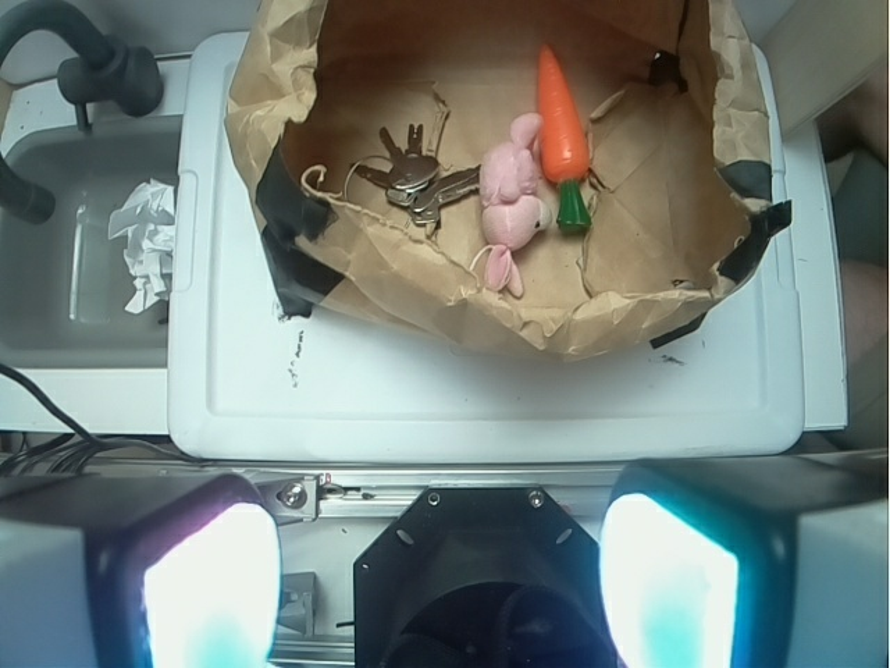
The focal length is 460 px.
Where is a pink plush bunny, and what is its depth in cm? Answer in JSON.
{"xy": [511, 195], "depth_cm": 26.3}
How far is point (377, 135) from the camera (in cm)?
30.3
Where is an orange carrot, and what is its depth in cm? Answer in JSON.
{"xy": [559, 117], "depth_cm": 28.3}
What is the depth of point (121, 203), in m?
0.34
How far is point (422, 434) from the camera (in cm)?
28.7
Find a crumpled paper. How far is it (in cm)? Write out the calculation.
Position in the image: (146, 244)
Endpoints: (141, 183), (141, 311)
Span in the image = 311 - 183 = 128 px
True span: about 9.4 cm
Depth = focal length * true span / span in the image = 460 * 9.4 / 128 = 33.8 cm
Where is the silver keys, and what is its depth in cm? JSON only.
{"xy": [410, 173], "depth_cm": 29.4}
